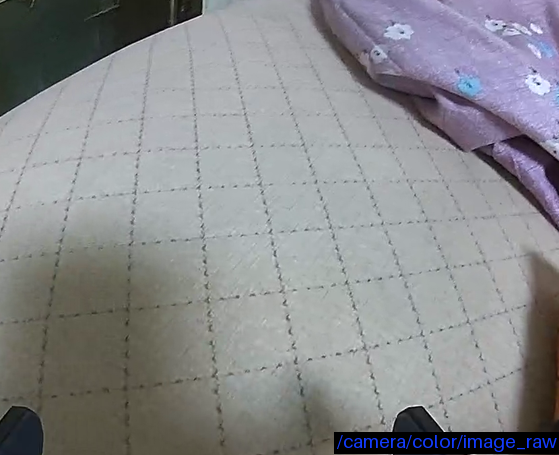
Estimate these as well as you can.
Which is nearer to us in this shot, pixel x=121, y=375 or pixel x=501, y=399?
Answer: pixel x=121, y=375
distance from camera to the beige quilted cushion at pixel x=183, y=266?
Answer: 18.9 centimetres
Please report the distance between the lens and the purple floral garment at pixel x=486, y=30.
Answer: 28.9 centimetres
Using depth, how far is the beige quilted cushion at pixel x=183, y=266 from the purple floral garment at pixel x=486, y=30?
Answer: 30.8 centimetres
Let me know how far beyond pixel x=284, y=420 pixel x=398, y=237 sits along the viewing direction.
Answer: 8.6 centimetres
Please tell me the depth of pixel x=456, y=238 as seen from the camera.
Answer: 25.0 centimetres
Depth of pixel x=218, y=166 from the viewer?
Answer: 24.3 centimetres
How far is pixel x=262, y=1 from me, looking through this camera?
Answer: 45.2 centimetres
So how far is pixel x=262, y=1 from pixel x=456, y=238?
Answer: 36.7 centimetres
